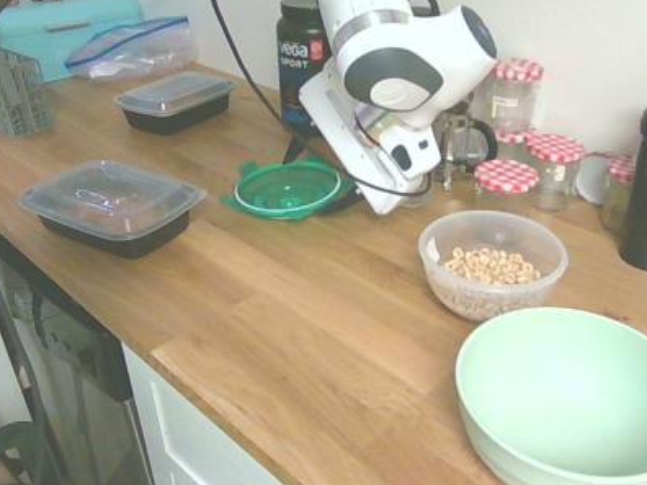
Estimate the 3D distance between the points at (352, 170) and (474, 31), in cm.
24.7
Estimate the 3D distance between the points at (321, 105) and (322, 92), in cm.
1.7
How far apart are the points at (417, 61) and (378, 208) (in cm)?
23.2
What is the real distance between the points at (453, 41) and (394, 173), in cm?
18.4
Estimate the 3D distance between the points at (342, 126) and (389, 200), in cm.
11.2
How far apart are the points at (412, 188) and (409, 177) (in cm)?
3.5
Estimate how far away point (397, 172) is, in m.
0.776
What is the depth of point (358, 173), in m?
0.821
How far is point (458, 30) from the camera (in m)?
0.659
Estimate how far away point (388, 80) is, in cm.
64.1
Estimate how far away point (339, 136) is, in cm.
82.1
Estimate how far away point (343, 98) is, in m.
0.799
